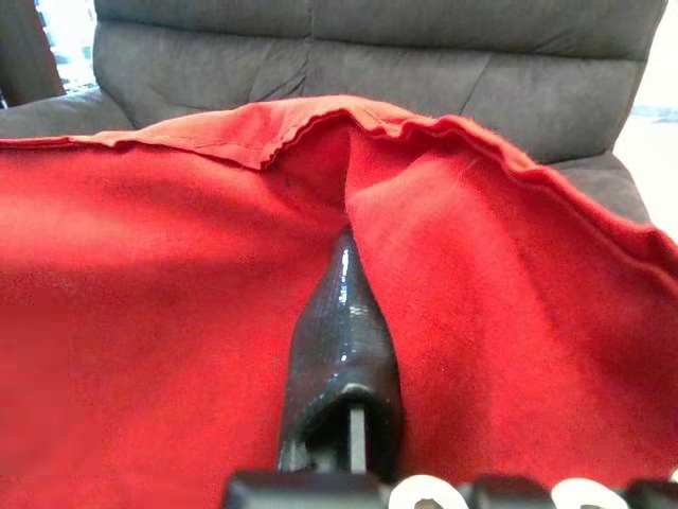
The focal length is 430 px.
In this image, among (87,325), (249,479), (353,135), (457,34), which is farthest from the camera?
(457,34)

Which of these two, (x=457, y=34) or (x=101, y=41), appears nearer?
(x=457, y=34)

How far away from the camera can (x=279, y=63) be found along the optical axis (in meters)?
1.046

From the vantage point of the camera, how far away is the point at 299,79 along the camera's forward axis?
3.411ft

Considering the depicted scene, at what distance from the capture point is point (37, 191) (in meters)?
0.099

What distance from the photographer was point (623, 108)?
2.794 feet

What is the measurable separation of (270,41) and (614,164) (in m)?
0.822

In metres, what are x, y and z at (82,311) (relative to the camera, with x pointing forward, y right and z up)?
(0.099, -0.059, -0.015)

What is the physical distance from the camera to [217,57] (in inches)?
42.57

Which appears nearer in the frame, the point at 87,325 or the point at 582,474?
the point at 582,474

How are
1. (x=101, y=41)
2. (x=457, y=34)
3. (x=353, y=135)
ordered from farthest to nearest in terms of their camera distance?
1. (x=101, y=41)
2. (x=457, y=34)
3. (x=353, y=135)

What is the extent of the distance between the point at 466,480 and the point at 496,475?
0.014 meters

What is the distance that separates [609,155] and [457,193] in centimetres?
101.3

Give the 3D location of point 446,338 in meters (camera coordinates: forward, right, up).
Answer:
(0.060, 0.015, -0.013)

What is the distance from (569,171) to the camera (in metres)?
0.840

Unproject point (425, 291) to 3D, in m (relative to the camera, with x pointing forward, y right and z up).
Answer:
(0.063, 0.013, -0.006)

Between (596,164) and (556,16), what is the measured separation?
0.296m

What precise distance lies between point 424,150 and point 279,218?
0.040 m

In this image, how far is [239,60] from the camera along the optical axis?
106.7 cm

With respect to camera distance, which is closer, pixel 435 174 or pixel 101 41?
pixel 435 174

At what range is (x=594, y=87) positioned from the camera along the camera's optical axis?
0.837 metres

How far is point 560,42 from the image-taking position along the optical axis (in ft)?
2.740
